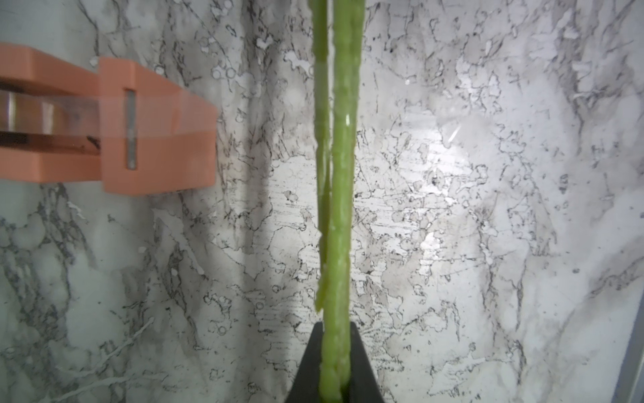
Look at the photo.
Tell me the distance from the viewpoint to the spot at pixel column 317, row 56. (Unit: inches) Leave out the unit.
4.9
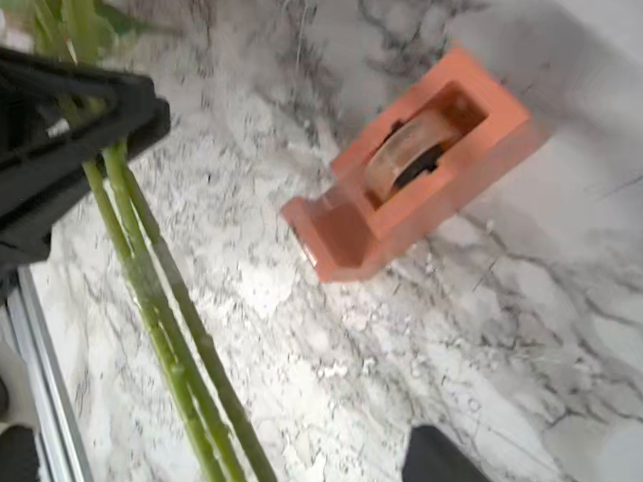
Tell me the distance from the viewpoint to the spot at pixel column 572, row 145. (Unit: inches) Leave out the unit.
10.2
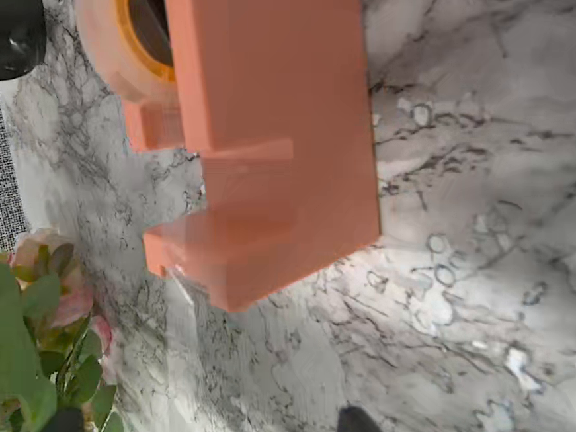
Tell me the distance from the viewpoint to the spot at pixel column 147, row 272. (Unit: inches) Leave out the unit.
11.4
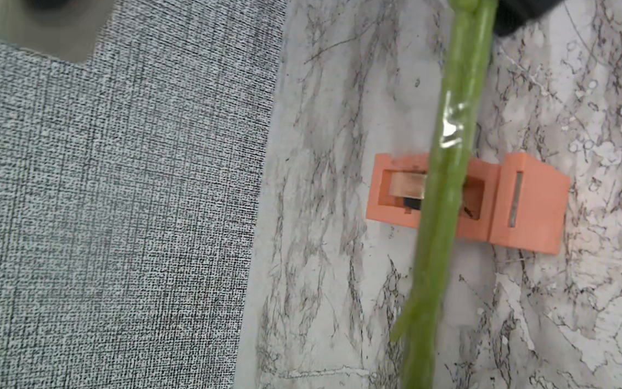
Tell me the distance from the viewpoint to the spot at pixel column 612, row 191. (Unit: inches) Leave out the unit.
6.5
